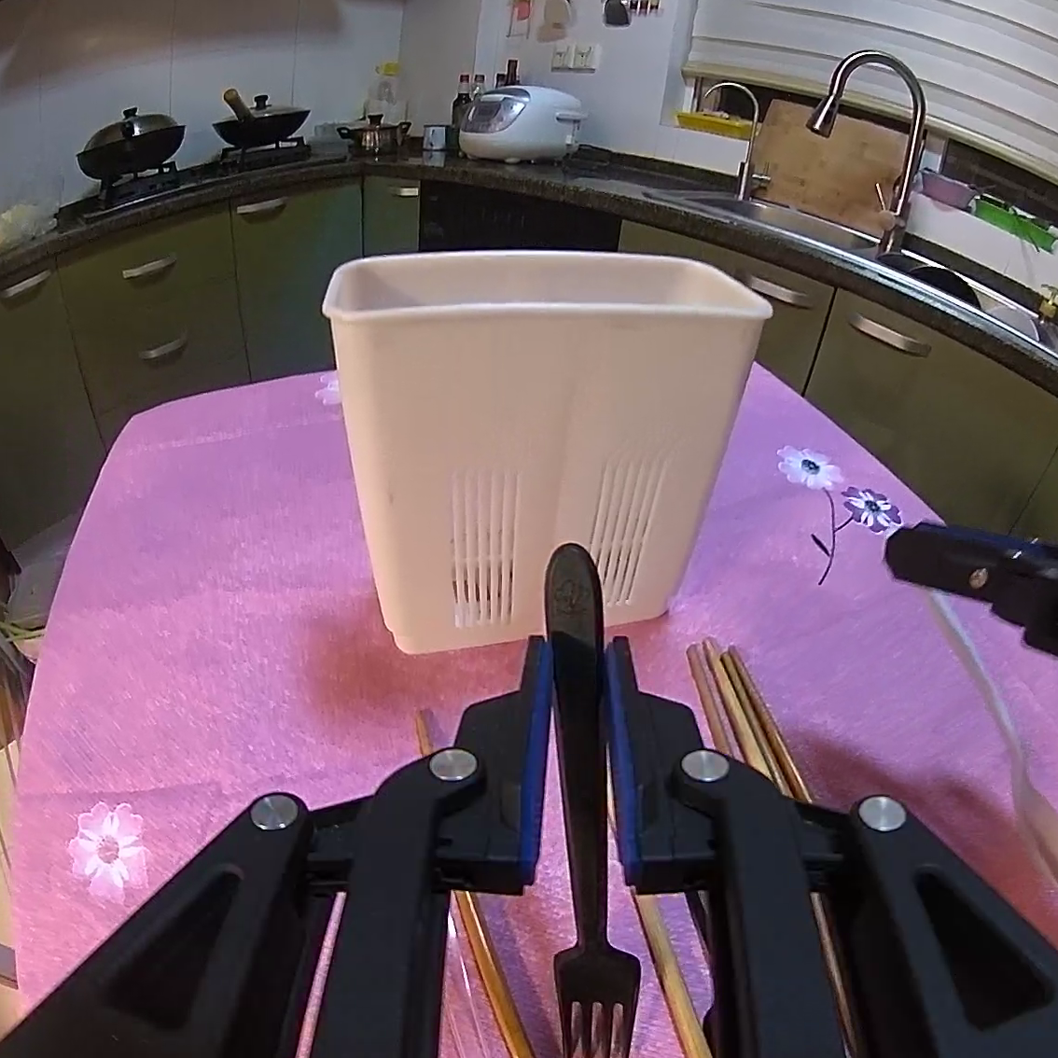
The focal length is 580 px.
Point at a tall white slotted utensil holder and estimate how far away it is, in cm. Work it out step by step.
Location: (547, 424)
Edges: (351, 463), (738, 408)
Apparent span = √((738 − 351)² + (463 − 408)²) = 391 px
Physical span ≈ 13.2 cm
Distance from the camera = focal length × physical span / apparent span = 580 × 13.2 / 391 = 19.6 cm
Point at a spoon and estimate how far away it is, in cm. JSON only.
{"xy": [1009, 743], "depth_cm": 22.1}
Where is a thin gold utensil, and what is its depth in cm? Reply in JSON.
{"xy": [486, 947], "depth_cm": 15.0}
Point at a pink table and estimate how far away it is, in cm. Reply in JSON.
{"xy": [206, 576], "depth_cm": 25.7}
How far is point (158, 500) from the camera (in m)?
0.30
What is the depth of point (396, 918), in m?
0.05
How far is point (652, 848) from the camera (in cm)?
6.6
